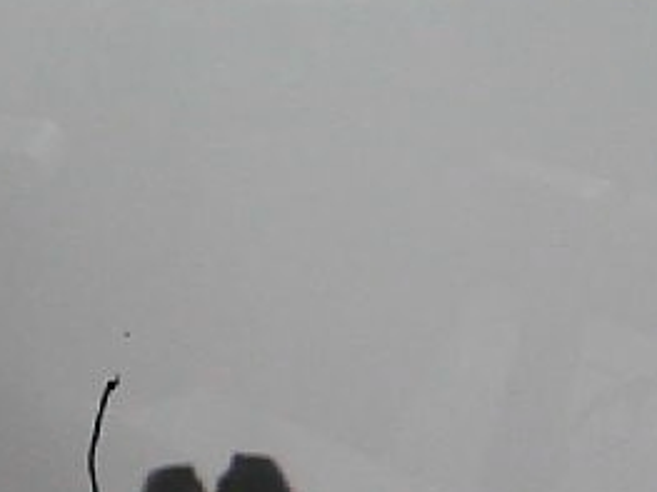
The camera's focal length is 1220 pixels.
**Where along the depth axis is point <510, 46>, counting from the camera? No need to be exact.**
0.33 m

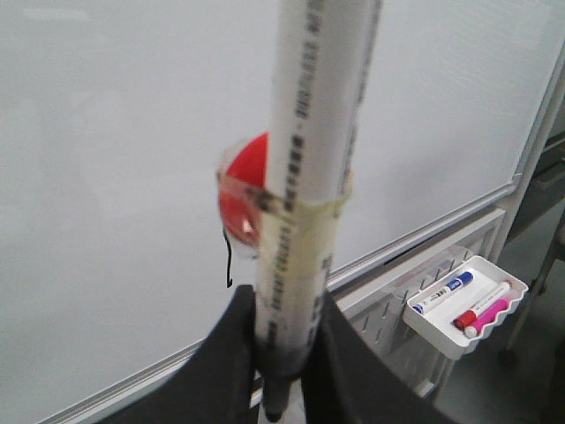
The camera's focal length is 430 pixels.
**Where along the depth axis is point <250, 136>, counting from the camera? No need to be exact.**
0.25 m

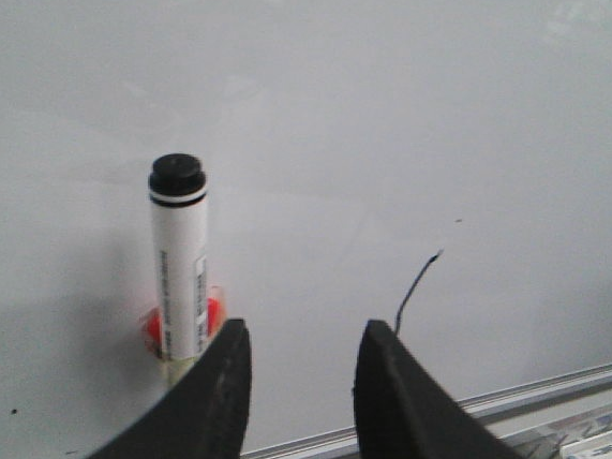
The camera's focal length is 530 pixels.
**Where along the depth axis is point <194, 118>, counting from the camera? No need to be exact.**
0.16 m

